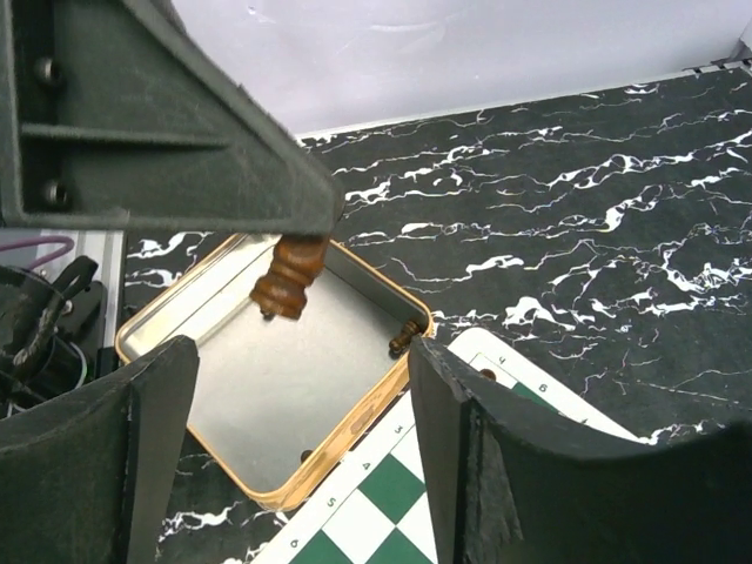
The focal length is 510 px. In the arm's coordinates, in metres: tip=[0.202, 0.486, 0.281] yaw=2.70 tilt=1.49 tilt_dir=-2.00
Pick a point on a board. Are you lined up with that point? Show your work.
Board: at (361, 523)
Spot straight below the gripper: (345, 519)
Error right in the picture ≈ 0.011 m
Error up in the picture ≈ -0.002 m
Picture right, in the arm's axes = (cos(yaw), sin(yaw)) = (cos(2.70), sin(2.70)) = (-0.904, 0.427)
Picture up, in the arm's axes = (-sin(yaw), cos(yaw)) = (-0.427, -0.904)
Move = error right * picture right + error up * picture up = 0.011 * (-0.904, 0.427) + (-0.002) * (-0.427, -0.904) = (-0.009, 0.007) m
Goal = tip + move = (0.202, 0.486) + (-0.009, 0.007) = (0.193, 0.493) m
Length of the move = sqrt((-0.009)^2 + 0.007^2) = 0.011 m
Lined up (within 0.02 m)? 0.011 < 0.02, so yes
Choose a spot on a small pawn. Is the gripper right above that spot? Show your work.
Small pawn: at (279, 296)
Spot straight below the gripper: (345, 519)
Error right in the picture ≈ -0.004 m
Error up in the picture ≈ 0.009 m
Picture right, in the arm's axes = (cos(yaw), sin(yaw)) = (cos(2.70), sin(2.70)) = (-0.904, 0.427)
Picture up, in the arm's axes = (-sin(yaw), cos(yaw)) = (-0.427, -0.904)
Move = error right * picture right + error up * picture up = -0.004 * (-0.904, 0.427) + 0.009 * (-0.427, -0.904) = (0.000, -0.010) m
Goal = tip + move = (0.202, 0.486) + (0.000, -0.010) = (0.202, 0.476) m
Length of the move = sqrt(0.000^2 + (-0.010)^2) = 0.010 m
Lined up (within 0.02 m)? 0.010 < 0.02, so yes
